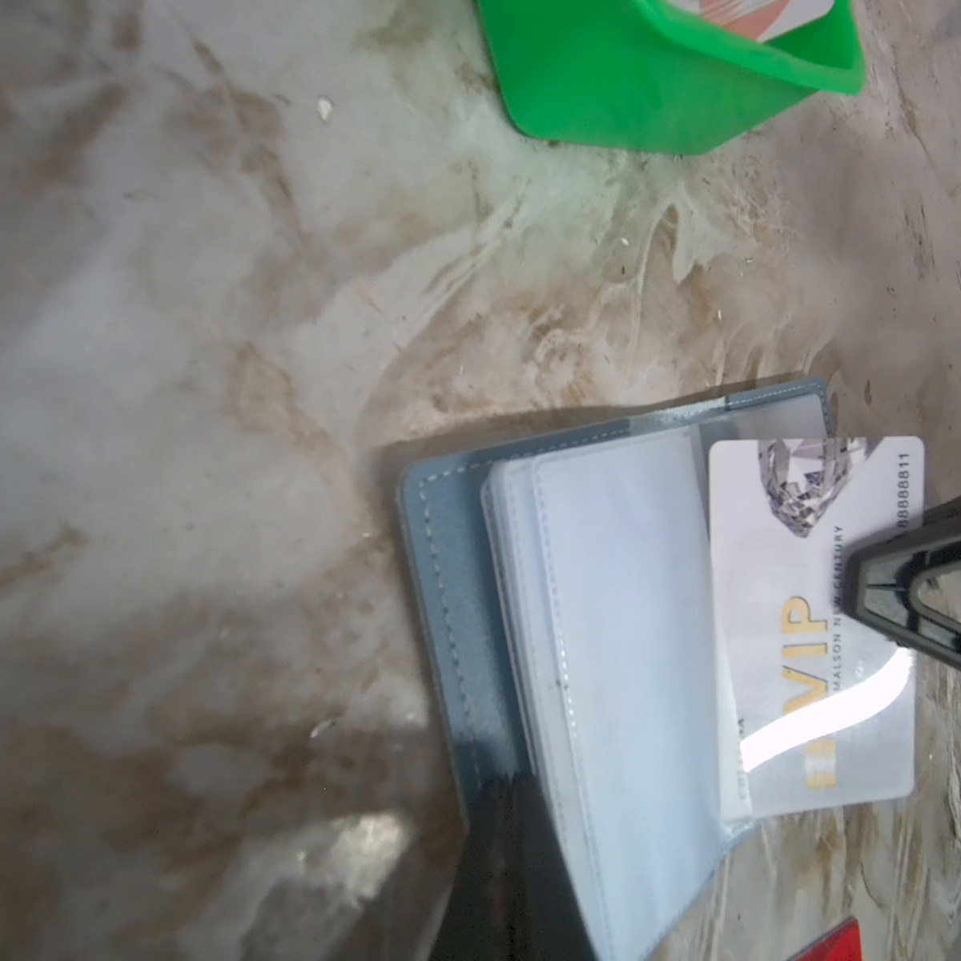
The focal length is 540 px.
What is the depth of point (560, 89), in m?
0.11
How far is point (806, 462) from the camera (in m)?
0.12
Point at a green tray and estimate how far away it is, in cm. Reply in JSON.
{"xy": [628, 74], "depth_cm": 10.4}
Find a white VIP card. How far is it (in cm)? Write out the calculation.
Position in the image: (804, 498)
Endpoints: (815, 439), (822, 807)
Size in the image = √((822 - 815)² + (807 - 439)²) = 368 px
Physical size ≈ 8.0 cm
Distance from the camera = focal length × physical size / size in the image = 540 × 8.0 / 368 = 11.7 cm
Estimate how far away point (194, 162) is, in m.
0.08
